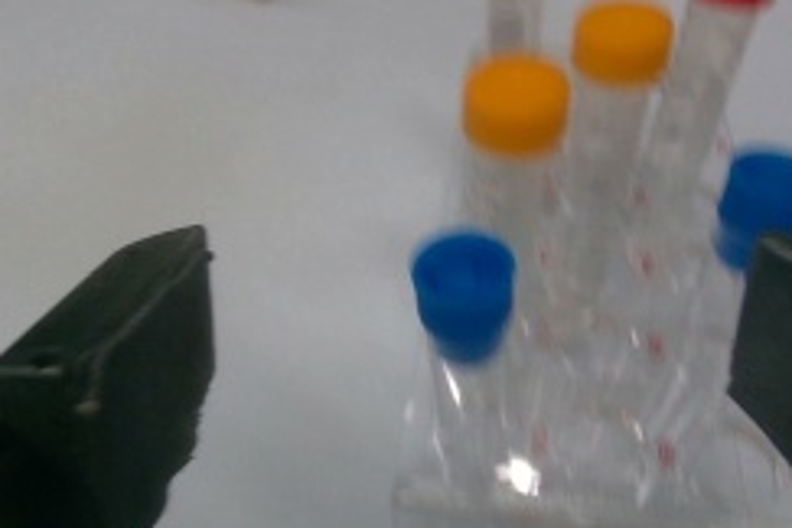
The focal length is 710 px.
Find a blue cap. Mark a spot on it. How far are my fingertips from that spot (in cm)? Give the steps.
Where the fingertips would meet: at (459, 272), depth ≈ 11.2 cm
Blue cap: at (777, 184), depth ≈ 12.0 cm
Ahead = object depth − fingertip depth = 12.0 − 11.2 = 0.8 cm
Right of the fingertips ≈ 5.5 cm
Down from the fingertips ≈ -1.4 cm
Straight-line distance = √(ahead² + right² + down²) = √(0.8² + 5.5² + (-1.4)²) = 5.7 cm
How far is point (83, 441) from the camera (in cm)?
6.4
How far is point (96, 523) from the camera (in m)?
0.07
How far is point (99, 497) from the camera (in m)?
0.07
